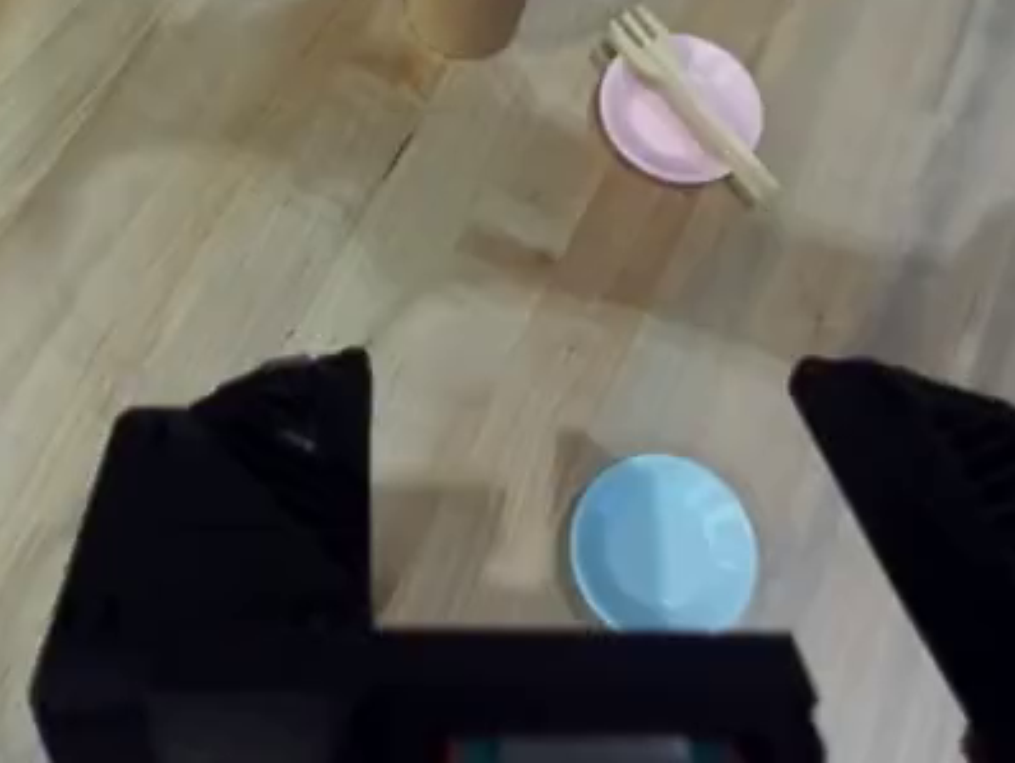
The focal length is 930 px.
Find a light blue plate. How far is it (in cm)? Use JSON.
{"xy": [664, 537], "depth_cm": 39.6}
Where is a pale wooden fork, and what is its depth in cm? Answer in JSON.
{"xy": [641, 37], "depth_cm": 45.2}
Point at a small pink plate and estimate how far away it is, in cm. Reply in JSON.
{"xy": [646, 128], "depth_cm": 45.0}
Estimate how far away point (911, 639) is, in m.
0.393
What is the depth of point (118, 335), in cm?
41.1
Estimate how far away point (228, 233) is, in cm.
42.7
